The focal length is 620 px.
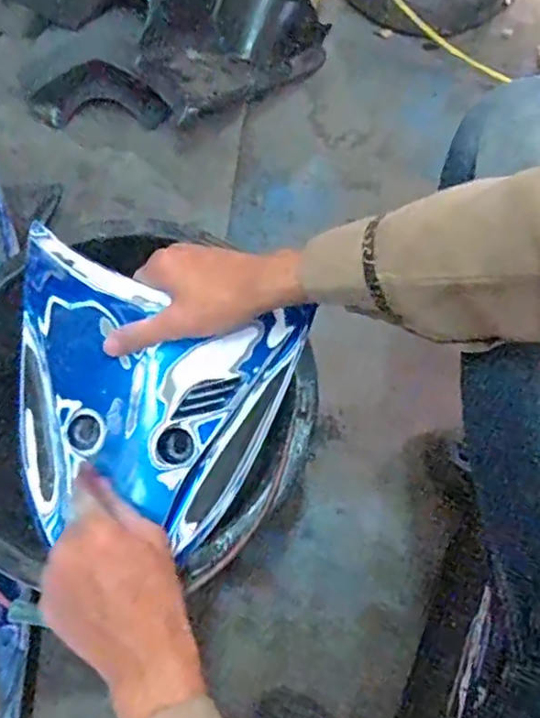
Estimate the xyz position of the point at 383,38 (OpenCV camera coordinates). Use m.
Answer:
(0.185, -0.523, 1.001)

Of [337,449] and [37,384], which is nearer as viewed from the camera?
[37,384]

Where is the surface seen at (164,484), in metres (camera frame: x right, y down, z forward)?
(-0.080, 0.095, 0.472)

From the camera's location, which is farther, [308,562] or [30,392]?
[308,562]

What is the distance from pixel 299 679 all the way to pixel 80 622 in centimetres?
37.7

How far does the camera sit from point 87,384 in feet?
1.624

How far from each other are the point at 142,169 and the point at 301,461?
559mm

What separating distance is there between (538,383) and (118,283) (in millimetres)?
331

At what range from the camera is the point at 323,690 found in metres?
0.674

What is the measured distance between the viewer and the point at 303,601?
72.3 centimetres

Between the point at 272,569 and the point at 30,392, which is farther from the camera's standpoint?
the point at 272,569

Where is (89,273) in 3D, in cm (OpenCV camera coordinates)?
(-15.2, -7.2, 51.7)

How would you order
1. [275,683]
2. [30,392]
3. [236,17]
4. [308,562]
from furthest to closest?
[236,17], [308,562], [275,683], [30,392]

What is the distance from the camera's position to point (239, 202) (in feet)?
2.946

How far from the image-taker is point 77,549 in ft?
1.274

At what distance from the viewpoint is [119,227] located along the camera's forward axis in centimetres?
87.6

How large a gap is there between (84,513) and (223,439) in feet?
0.425

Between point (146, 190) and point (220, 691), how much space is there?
644 mm

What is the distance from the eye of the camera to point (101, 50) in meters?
0.884

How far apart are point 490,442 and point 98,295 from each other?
1.086 ft

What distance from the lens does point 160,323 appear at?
0.466 metres

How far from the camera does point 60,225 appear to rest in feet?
2.915

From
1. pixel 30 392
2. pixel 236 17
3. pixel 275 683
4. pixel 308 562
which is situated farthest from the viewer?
pixel 236 17
